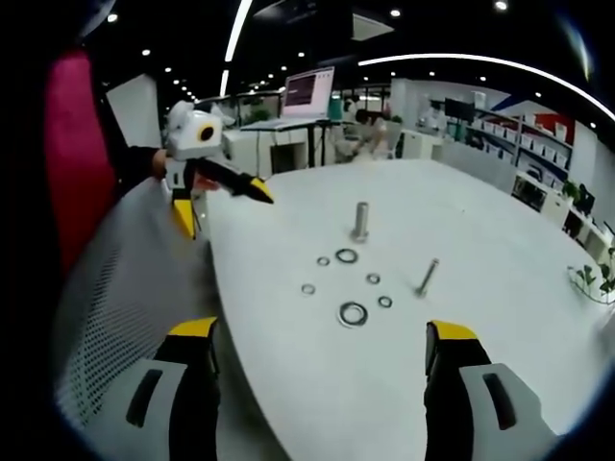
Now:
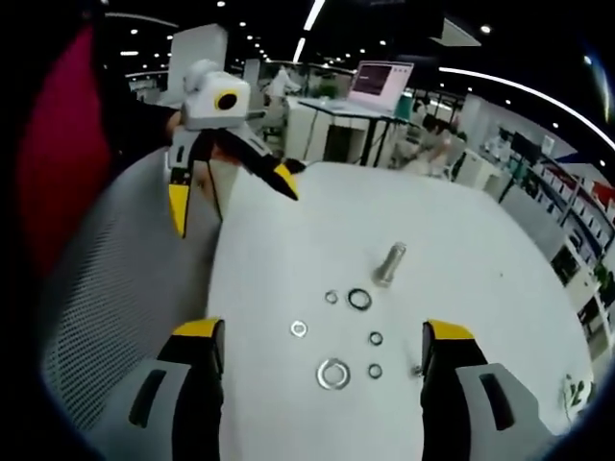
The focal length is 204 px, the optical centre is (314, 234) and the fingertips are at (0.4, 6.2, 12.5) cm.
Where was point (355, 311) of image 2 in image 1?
[347, 264]
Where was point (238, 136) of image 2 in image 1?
[216, 162]
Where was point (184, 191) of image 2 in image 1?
[188, 203]
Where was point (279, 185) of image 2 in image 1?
[256, 195]
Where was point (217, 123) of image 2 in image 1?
[199, 153]
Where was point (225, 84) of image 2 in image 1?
[203, 120]
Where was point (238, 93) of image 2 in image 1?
[214, 126]
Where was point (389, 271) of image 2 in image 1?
[363, 228]
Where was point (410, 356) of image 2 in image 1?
[409, 281]
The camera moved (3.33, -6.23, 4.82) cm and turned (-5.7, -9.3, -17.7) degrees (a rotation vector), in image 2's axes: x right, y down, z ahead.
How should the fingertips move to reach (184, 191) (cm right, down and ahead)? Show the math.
Same point in image 1: (188, 203)
Lens distortion: large, but it mostly cancels out here
With the camera's turn undone = (188, 203) rotated by (5.7, 9.3, 17.7) degrees = (244, 155)
Parallax in x = 244 - 184 = 60 px
Pixels from centre = 244 - 314 = -70 px
Depth = (focal length * move right - pixels from centre * move ahead) / parallax = (204 * 3.33 - (-70) * 4.82) / 60 = (679.32 - (-337.4)) / 60 = 1016.72 / 60 = 16.9 cm
Right of the camera: about -12.8 cm
Down from the camera: about -4.3 cm
From the fingertips = (right, down, depth) - fingertips = (-12.8, -4.3, 16.9) - (0.4, 6.2, 12.5) = (-13.2, -10.5, 4.4) cm
Between the fingers? no
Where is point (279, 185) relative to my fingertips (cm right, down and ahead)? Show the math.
Same point in image 1: (256, 195)
Lens distortion: too large to triangulate
Estimated depth: about 24.3 cm
Right of the camera: about -4.4 cm
Down from the camera: about -6.0 cm
From the fingertips = (right, down, depth) - fingertips = (-4.4, -6.0, 24.3) - (0.4, 6.2, 12.5) = (-4.8, -12.2, 11.8) cm
Between the fingers? no
